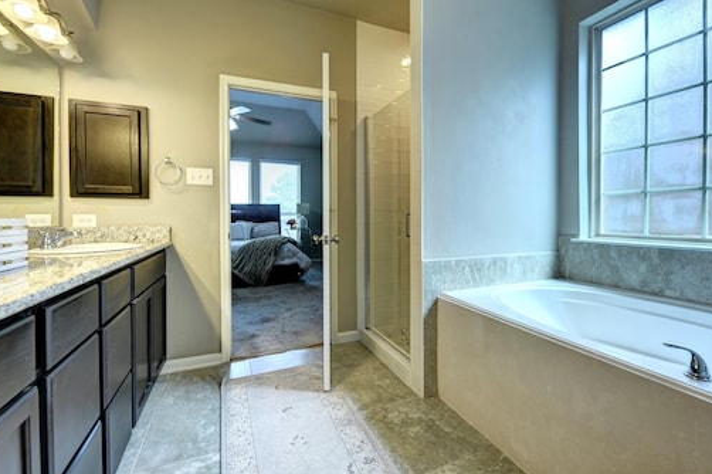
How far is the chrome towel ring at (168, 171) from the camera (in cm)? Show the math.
Opposite edges: (169, 156), (169, 186)
Actual span: about 20.1 cm
Apparent span = 186 - 156 = 30 px
Focal length: about 330 px
Depth = focal length * actual span / apparent span = 330 * 20.1 / 30 = 221.1 cm
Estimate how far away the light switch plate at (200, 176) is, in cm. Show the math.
Opposite edges: (184, 175), (213, 177)
Actual span: about 19.8 cm
Apparent span = sqrt((213 - 184)^2 + (177 - 175)^2) = 29 px
Depth = focal length * actual span / apparent span = 330 * 19.8 / 29 = 225.3 cm
